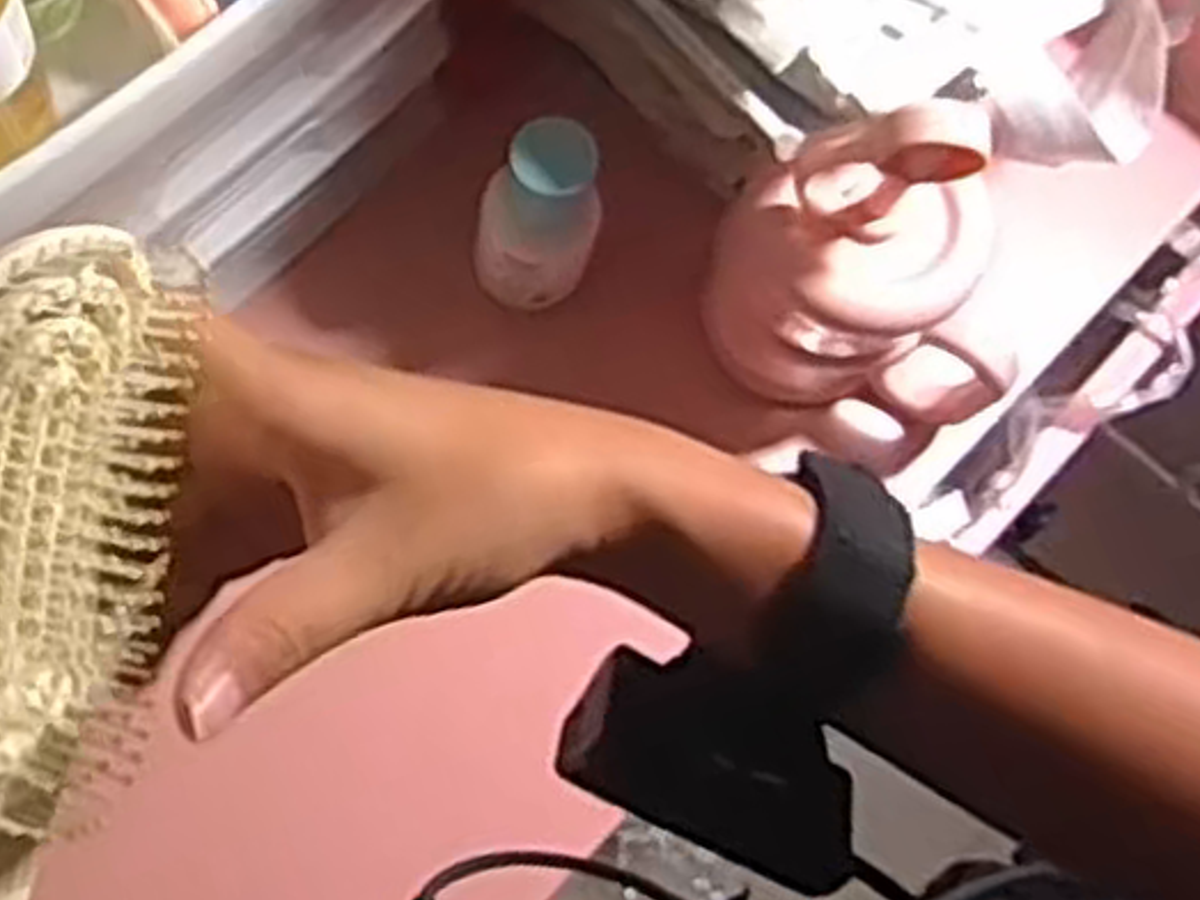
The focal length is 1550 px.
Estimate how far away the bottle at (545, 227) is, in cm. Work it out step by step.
Edge pixels: (554, 117), (526, 313)
True size ≈ 8.6 cm
Size in pixels = √((554 - 526)² + (313 - 117)²) = 198 px
Depth = focal length × true size / size in pixels = 1550 × 8.6 / 198 = 67.3 cm
